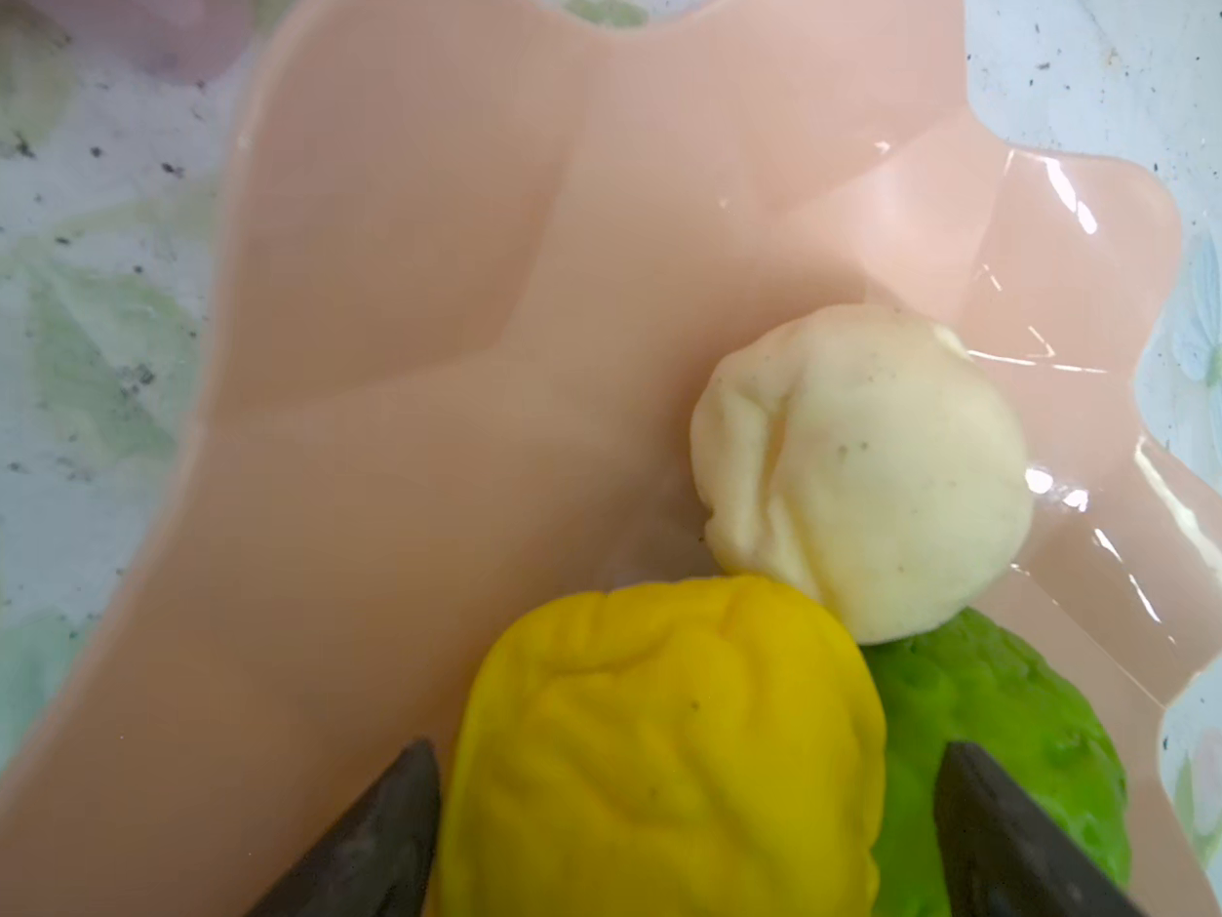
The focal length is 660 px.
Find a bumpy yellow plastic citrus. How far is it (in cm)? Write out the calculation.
Pixel: (644, 678)
Edge pixels: (447, 766), (885, 766)
Span in the image = 885 - 447 = 438 px
Actual span ~ 5.9 cm
Distance from the camera = focal length * actual span / span in the image = 660 * 5.9 / 438 = 8.9 cm
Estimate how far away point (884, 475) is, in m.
0.113
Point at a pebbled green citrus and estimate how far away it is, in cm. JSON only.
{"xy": [1009, 730], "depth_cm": 11.8}
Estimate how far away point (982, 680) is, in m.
0.122
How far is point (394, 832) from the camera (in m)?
0.077
